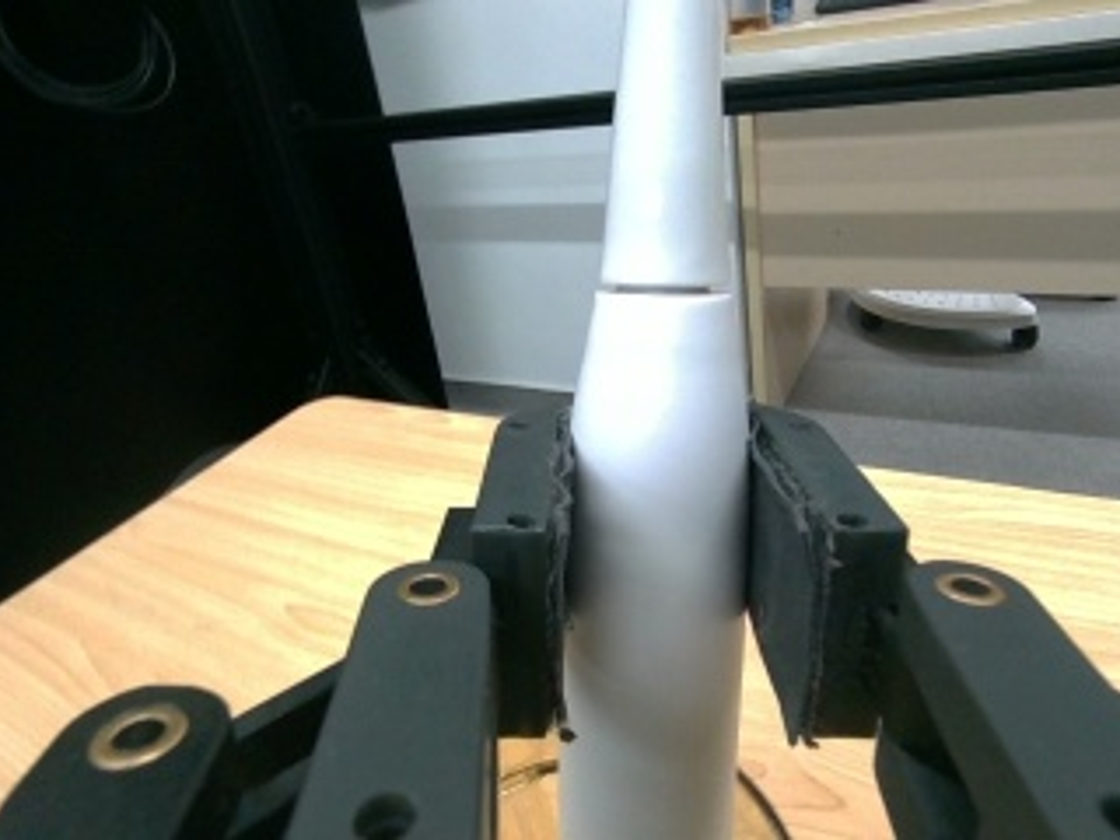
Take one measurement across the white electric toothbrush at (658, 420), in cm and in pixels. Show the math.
Physical size ≈ 2.2 cm
Edges: (570, 418), (745, 422)
Size in the image = √((745 - 570)² + (422 - 418)²) = 175 px
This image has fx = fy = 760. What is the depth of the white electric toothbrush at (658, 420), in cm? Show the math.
Depth = focal length · physical size / size in the image = 760 · 2.2 / 175 = 9.6 cm
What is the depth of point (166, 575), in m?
0.396
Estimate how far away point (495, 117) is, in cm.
107.1
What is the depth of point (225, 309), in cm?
138.1
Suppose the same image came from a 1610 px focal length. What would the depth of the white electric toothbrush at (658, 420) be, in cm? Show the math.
Depth = focal length · physical size / size in the image = 1610 · 2.2 / 175 = 20.2 cm
